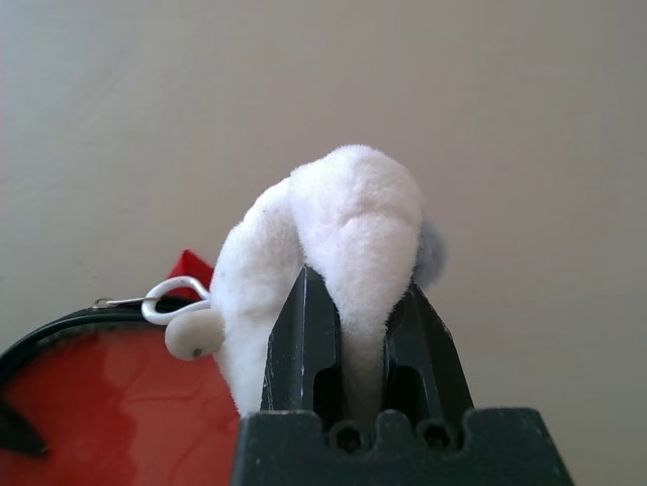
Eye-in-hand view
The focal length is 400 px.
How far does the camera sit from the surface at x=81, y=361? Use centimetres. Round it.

The surface at x=81, y=361 sits about 18 centimetres away.

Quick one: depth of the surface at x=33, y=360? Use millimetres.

The depth is 182 millimetres.

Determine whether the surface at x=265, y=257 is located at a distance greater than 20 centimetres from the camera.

nope

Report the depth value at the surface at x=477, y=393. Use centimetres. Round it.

Estimated at 17 centimetres.

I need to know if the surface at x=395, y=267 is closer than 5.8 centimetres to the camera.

nope

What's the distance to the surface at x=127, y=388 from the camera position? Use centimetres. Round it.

Around 17 centimetres.

